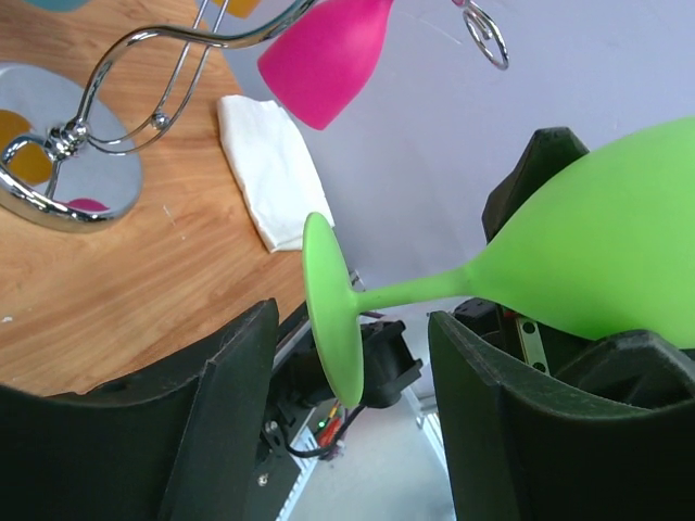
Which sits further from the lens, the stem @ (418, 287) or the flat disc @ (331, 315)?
That would be the stem.
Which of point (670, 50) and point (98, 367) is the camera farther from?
Point (670, 50) is the more distant one.
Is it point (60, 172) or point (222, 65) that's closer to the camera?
Going with point (60, 172).
